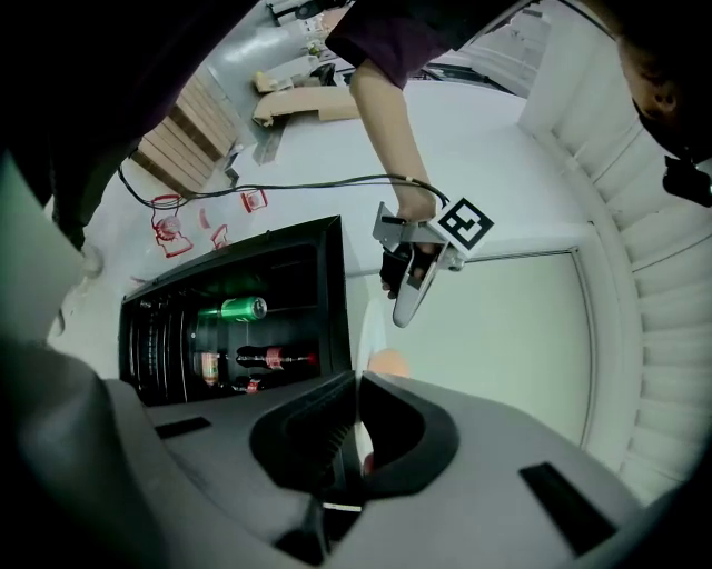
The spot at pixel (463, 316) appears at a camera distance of seven hundred sixty-seven millimetres.
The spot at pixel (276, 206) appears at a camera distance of eight hundred eighty-five millimetres.
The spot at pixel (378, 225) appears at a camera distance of two hundred thirty-six millimetres.
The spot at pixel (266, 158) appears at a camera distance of one thousand seventy millimetres.
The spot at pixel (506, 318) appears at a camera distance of seven hundred eighteen millimetres.
